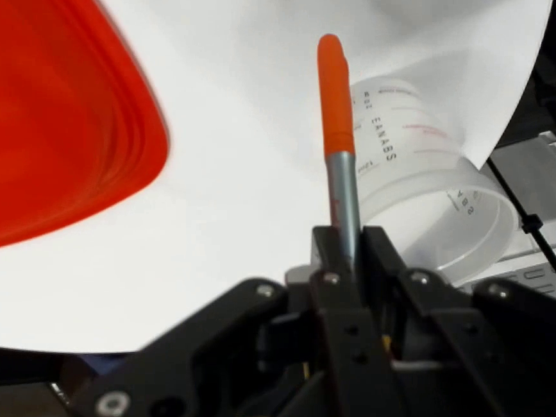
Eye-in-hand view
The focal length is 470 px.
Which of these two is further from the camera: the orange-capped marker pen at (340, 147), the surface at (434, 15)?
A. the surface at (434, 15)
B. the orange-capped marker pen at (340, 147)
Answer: A
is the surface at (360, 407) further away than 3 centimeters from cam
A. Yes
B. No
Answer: A
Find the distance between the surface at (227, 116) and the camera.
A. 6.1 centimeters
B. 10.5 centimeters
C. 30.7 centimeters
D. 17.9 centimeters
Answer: C
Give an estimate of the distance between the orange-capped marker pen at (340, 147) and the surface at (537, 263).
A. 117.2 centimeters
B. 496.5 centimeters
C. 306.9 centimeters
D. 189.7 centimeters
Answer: A
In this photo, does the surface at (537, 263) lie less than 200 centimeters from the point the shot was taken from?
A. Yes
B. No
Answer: A
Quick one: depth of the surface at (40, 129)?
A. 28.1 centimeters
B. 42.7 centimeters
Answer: A
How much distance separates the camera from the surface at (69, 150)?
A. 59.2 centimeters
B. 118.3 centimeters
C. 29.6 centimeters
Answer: C
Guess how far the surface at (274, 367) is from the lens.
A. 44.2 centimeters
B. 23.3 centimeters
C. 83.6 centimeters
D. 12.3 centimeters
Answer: D
